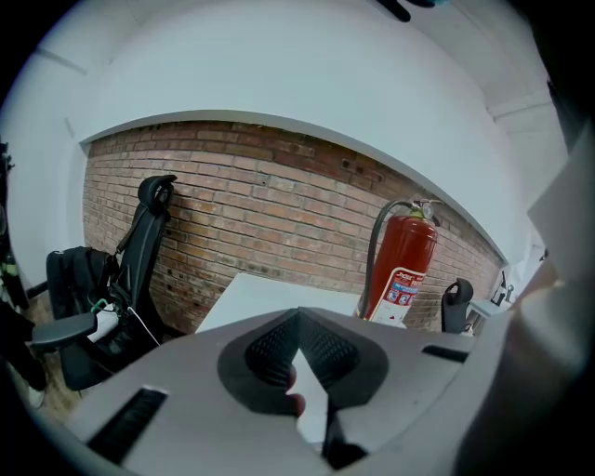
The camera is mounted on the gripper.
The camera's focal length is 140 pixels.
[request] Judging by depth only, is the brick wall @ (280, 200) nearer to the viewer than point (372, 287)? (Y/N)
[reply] N
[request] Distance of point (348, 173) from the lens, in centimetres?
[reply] approx. 60.4 cm
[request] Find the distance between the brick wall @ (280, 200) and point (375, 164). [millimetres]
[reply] approx. 505 mm
